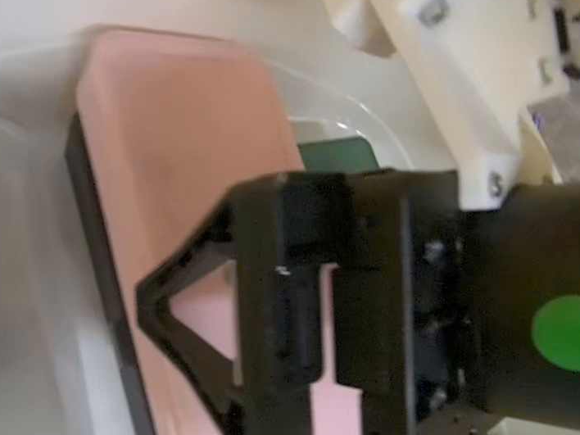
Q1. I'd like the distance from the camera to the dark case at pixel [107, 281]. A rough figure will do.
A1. Around 22cm

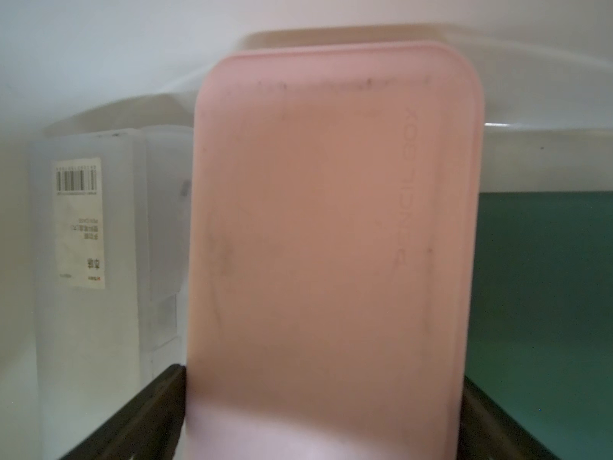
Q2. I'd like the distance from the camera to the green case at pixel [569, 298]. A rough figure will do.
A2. Around 9cm

